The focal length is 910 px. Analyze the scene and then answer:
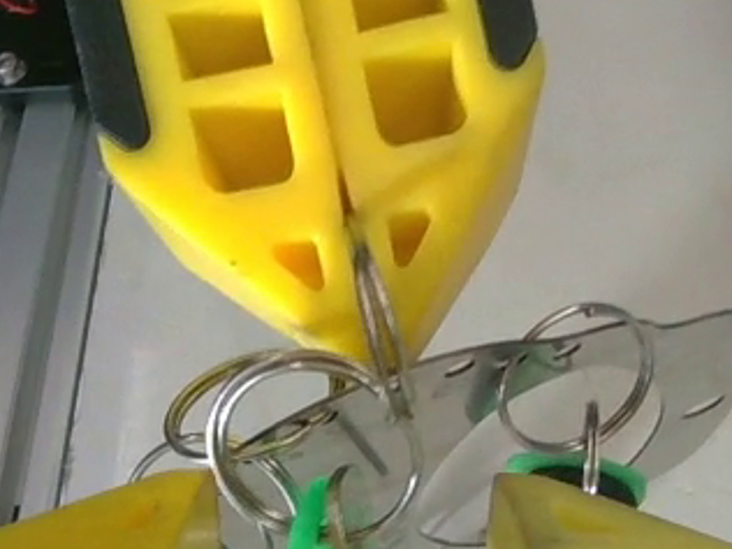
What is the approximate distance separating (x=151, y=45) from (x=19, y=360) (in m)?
0.241

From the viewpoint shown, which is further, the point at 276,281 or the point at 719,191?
the point at 719,191

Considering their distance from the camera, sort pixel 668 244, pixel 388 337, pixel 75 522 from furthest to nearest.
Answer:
1. pixel 668 244
2. pixel 388 337
3. pixel 75 522

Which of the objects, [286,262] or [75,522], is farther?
[286,262]

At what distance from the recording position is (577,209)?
1.059 feet

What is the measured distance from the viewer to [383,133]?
105 millimetres

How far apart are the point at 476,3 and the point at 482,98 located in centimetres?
1.1

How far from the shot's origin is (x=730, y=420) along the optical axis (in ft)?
0.933

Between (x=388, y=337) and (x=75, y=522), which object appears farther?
(x=388, y=337)

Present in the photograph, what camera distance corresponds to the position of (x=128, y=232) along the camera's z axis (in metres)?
0.333

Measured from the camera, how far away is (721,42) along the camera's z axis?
0.352 m

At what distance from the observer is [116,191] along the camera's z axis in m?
0.342

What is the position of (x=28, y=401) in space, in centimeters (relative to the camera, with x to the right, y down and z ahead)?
(-11.2, 4.2, 30.5)

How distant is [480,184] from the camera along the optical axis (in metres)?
0.100

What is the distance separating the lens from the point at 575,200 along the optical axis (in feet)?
1.066

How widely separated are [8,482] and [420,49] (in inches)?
9.67

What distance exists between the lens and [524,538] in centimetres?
8.0

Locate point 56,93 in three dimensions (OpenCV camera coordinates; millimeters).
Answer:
(-126, -74, 363)

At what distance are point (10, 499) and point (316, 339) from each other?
0.742ft

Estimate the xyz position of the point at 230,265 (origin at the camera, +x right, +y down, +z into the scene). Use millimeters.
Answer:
(-15, -1, 99)

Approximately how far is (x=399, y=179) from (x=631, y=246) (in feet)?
0.763

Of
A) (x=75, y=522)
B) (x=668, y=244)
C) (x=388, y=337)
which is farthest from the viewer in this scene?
(x=668, y=244)

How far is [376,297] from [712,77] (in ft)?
0.948
